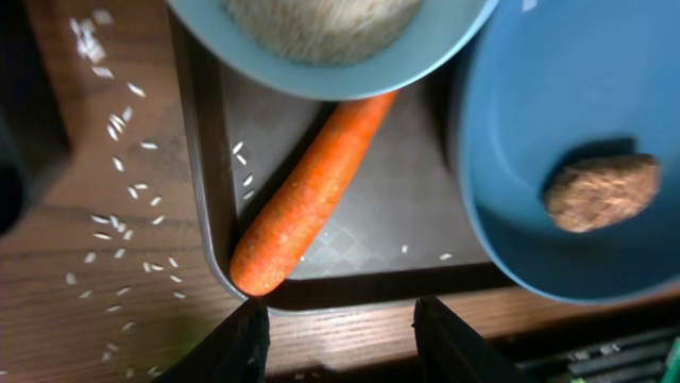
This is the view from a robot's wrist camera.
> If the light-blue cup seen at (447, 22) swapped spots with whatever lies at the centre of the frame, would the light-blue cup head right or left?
left
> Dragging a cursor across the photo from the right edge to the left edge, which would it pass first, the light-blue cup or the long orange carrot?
the light-blue cup
